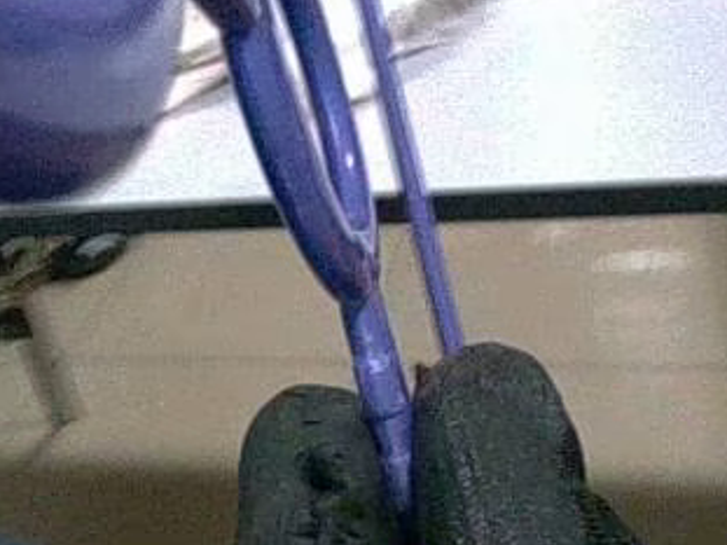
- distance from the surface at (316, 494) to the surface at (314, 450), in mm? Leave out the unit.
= 6
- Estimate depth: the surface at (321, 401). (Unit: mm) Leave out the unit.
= 84
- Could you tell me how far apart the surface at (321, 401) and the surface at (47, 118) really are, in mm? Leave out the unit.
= 37
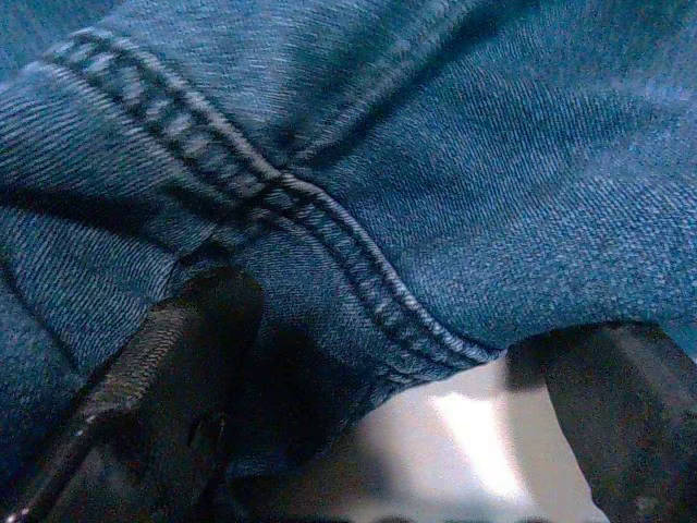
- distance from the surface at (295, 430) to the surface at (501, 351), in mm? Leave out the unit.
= 46
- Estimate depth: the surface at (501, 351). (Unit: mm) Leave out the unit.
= 83
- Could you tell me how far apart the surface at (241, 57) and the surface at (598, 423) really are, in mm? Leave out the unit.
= 83
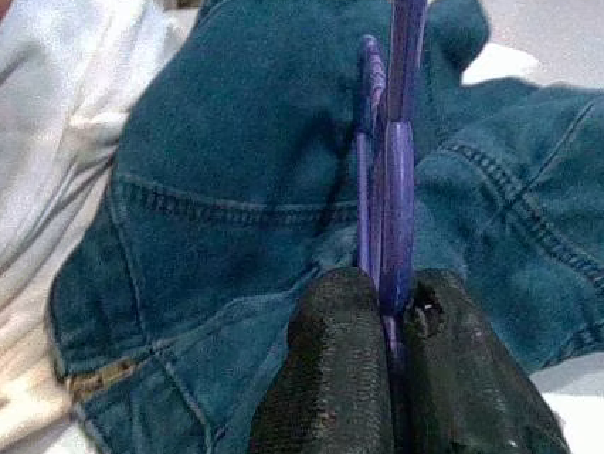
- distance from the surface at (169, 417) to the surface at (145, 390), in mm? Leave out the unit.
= 15
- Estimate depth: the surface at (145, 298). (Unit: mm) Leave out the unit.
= 222
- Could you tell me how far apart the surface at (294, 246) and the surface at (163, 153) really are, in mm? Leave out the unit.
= 66
